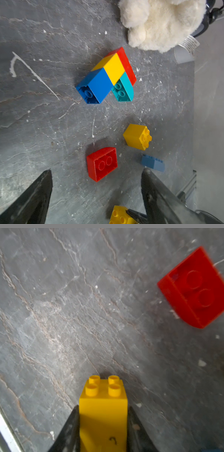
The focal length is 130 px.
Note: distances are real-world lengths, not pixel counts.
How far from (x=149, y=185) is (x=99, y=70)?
13.8cm

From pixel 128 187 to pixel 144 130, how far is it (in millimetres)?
128

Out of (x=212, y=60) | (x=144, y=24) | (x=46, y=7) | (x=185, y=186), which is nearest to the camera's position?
(x=46, y=7)

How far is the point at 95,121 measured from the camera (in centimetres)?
21.1

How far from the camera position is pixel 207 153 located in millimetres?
688

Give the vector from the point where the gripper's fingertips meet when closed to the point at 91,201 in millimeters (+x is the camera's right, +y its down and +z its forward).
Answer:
(-23, 92, 114)

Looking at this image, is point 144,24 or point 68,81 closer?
point 68,81

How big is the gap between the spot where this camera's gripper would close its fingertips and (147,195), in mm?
37

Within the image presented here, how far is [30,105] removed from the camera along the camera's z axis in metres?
0.136

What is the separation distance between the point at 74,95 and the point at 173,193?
1.645 ft

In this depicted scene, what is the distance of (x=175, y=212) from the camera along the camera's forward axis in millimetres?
64

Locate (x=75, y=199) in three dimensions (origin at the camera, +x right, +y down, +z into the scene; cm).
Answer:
(-5.6, 12.3, 18.7)

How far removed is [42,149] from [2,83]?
0.269 ft

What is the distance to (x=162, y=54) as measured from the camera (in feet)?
1.290

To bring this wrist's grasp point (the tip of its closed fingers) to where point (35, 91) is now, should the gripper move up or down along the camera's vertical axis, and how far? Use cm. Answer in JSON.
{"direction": "up", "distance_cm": 6.9}

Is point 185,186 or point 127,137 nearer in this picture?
point 127,137

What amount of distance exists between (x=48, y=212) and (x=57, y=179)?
0.124 feet

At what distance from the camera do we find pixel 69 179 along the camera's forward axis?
0.178m

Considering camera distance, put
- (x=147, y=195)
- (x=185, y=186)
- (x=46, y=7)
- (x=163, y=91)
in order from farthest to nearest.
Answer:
(x=185, y=186)
(x=163, y=91)
(x=46, y=7)
(x=147, y=195)

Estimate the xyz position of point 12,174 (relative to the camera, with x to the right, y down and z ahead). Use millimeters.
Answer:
(-108, 64, 127)

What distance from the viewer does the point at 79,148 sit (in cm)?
18.8

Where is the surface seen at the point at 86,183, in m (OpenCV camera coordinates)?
(-0.041, 0.107, 0.202)

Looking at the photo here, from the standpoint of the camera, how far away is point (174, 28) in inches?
9.56

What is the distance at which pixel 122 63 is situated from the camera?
0.675 feet

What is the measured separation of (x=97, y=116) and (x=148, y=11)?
0.620 feet

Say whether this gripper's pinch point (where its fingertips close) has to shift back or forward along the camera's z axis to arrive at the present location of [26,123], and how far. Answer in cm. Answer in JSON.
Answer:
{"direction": "forward", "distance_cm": 3.8}

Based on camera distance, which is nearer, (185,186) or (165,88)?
(165,88)
